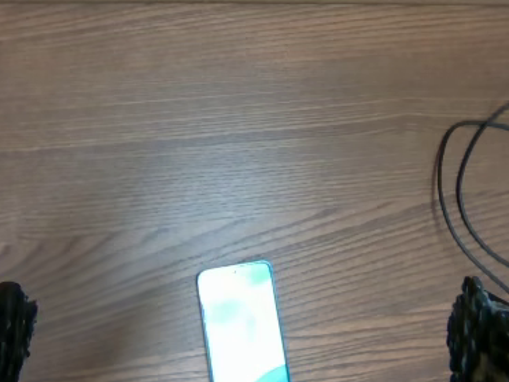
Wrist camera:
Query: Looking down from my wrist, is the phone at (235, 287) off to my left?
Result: yes
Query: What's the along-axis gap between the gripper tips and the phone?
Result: Close to 26.7 centimetres.
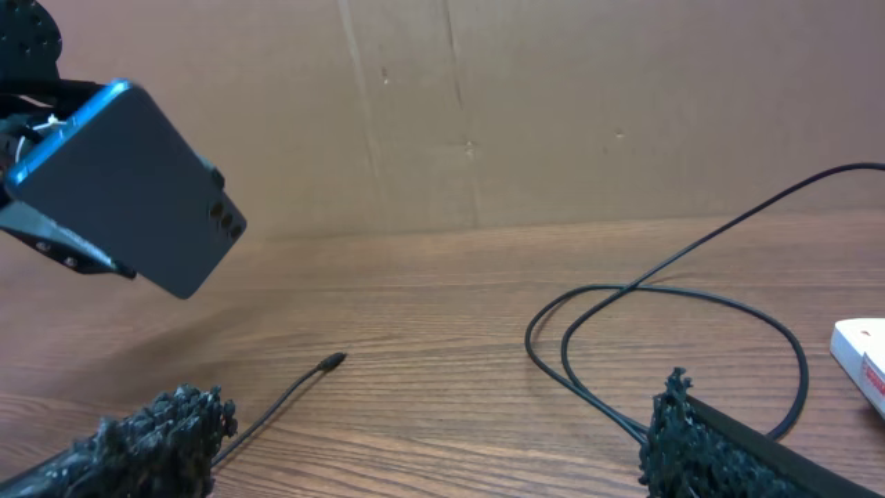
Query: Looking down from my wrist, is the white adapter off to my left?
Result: no
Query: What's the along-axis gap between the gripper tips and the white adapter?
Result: Close to 18.6 centimetres.
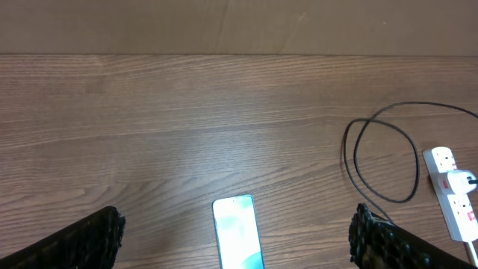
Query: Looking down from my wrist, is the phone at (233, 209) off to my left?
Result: yes
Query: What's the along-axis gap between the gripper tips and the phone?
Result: Close to 26.7 centimetres.
